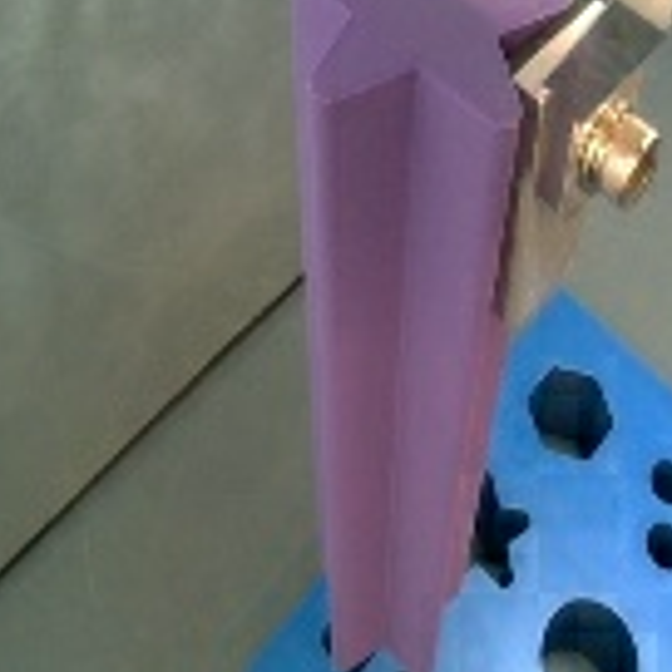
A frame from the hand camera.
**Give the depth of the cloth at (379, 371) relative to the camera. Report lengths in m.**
Not visible.

